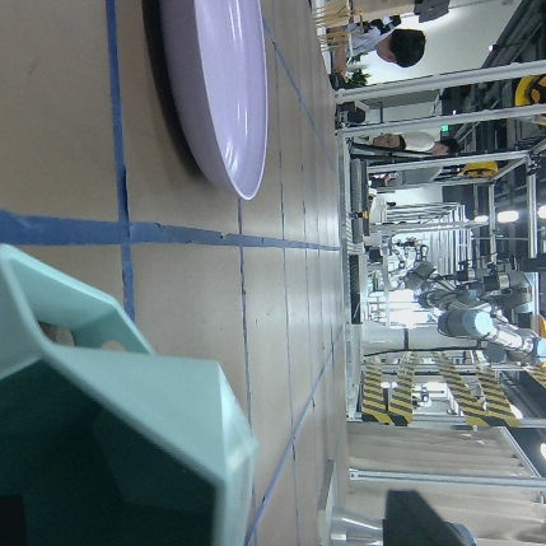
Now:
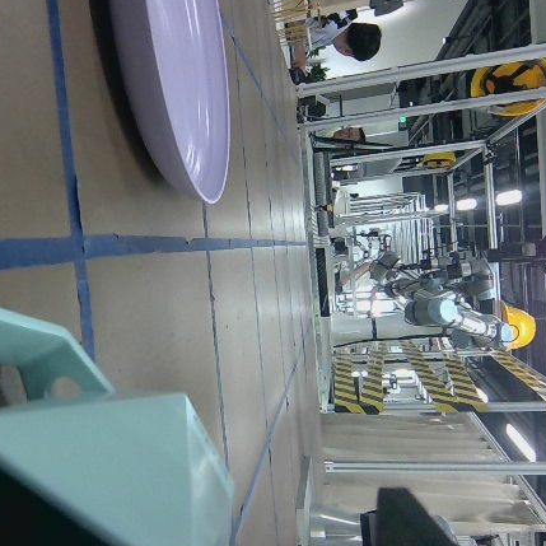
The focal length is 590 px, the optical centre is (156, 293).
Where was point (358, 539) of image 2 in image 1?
[379, 543]
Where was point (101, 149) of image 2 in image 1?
[147, 144]
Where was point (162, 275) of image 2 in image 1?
[197, 265]
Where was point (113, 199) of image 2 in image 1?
[157, 190]
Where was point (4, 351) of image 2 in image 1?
[63, 314]
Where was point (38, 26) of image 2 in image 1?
[98, 30]
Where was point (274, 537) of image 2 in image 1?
[295, 532]
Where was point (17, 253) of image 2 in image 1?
[73, 232]
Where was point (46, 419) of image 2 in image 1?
[106, 357]
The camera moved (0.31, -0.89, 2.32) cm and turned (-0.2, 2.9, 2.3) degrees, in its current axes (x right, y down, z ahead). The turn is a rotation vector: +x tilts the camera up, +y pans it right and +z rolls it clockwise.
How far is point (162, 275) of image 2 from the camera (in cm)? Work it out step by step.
Same point in image 1: (197, 265)
Lens distortion: small
With the camera's turn undone = (197, 265) rotated by (0.2, -2.9, -2.3) degrees = (166, 262)
Shift in y = 262 - 275 = -13 px
Pixels from centre = 262 - 293 = -31 px
Depth = (focal length * move down - pixels from centre * move ahead) / shift = (590 * (-0.89) - (-31) * 2.32) / (-13) = (-525.1 - (-71.92)) / (-13) = -453.18 / (-13) = 34.9 cm
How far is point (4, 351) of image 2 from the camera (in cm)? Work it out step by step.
Same point in image 1: (63, 314)
Lens distortion: small
With the camera's turn undone = (63, 314) rotated by (0.2, -2.9, -2.3) degrees = (33, 316)
Shift in y = 316 - 351 = -35 px
Pixels from centre = 316 - 293 = 23 px
Depth = (focal length * move down - pixels from centre * move ahead) / shift = (590 * (-0.89) - 23 * 2.32) / (-35) = (-525.1 - 53.36) / (-35) = -578.46 / (-35) = 16.5 cm
